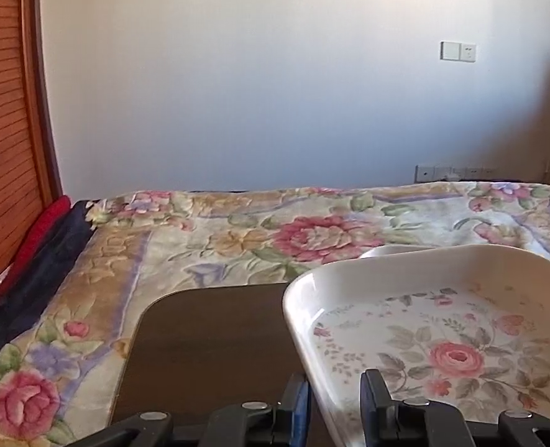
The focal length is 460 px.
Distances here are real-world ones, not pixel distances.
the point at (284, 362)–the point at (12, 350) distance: 521 mm
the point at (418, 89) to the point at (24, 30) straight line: 1581 mm
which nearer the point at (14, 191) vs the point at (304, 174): the point at (14, 191)
